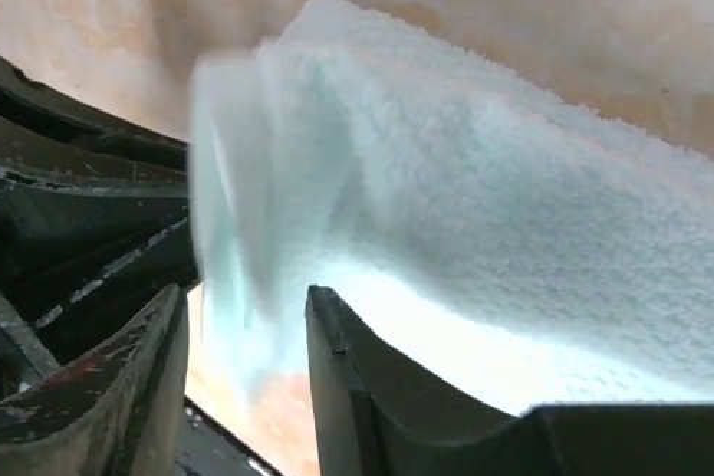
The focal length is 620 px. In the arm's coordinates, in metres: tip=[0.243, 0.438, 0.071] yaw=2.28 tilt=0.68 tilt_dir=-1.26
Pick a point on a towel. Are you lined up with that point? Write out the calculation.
Towel: pixel (582, 269)
Going straight down, the gripper lands at: (299, 250)
Offset right in the image ≈ 0.062 m
Offset up in the image ≈ 0.018 m (measured in the arm's xy plane; from this camera angle, the point appears below the landing spot)
Image right, in the arm's axes = (cos(yaw), sin(yaw)) = (cos(2.28), sin(2.28)) = (-0.651, 0.759)
Image up, in the arm's axes = (-sin(yaw), cos(yaw)) = (-0.759, -0.651)
Move = offset right * image right + offset up * image up = 0.062 * (-0.651, 0.759) + 0.018 * (-0.759, -0.651) = (-0.054, 0.035) m
Goal = tip + move = (0.243, 0.438) + (-0.054, 0.035) = (0.189, 0.473) m
Length of the move = sqrt((-0.054)^2 + 0.035^2) = 0.064 m
Lined up (within 0.02 m)? 0.064 >= 0.02, so no
